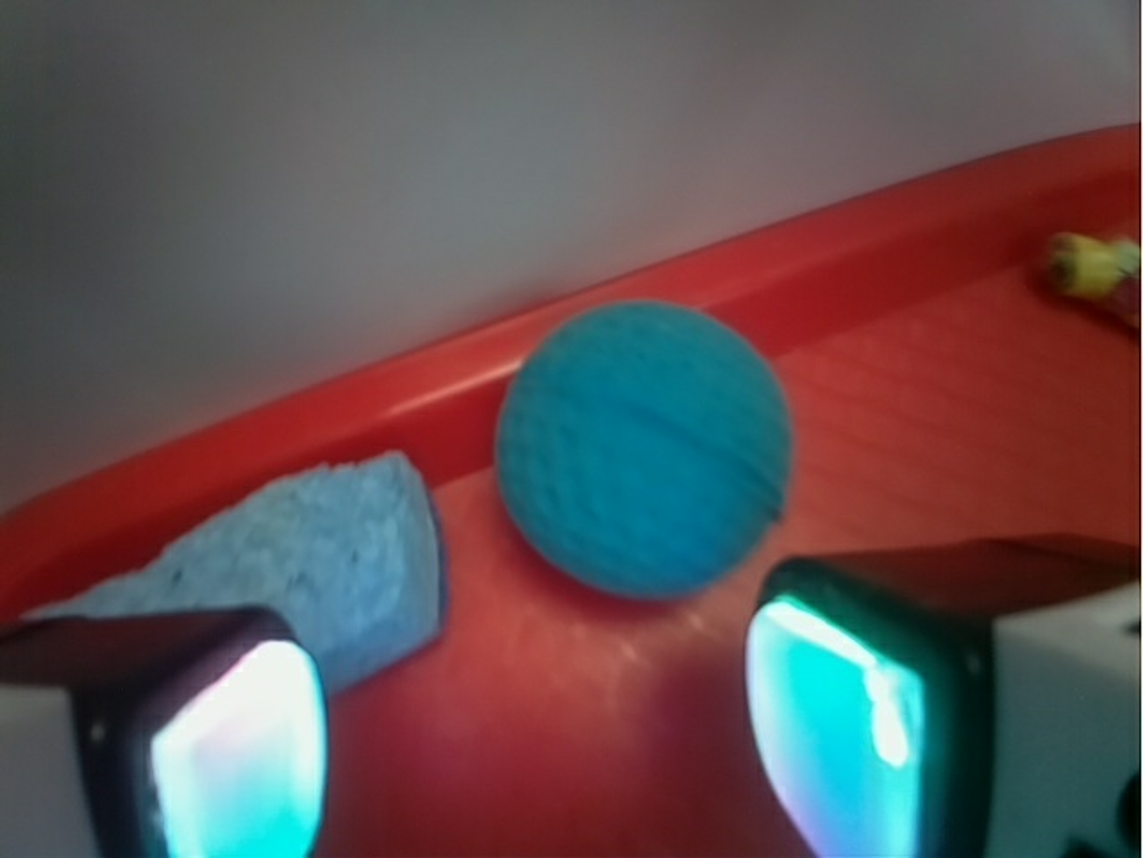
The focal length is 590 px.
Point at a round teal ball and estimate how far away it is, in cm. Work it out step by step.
Pixel: (645, 449)
Endpoints: (529, 360), (761, 537)
Apparent size = sqrt((761 - 529)**2 + (537 - 360)**2) = 292 px
Actual size ~ 3.8 cm
Distance = focal length * actual size / apparent size = 590 * 3.8 / 292 = 7.7 cm
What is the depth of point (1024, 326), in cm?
11.4
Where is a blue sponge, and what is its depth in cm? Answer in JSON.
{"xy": [304, 556], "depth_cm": 8.1}
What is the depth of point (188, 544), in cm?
8.4
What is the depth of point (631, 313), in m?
0.080
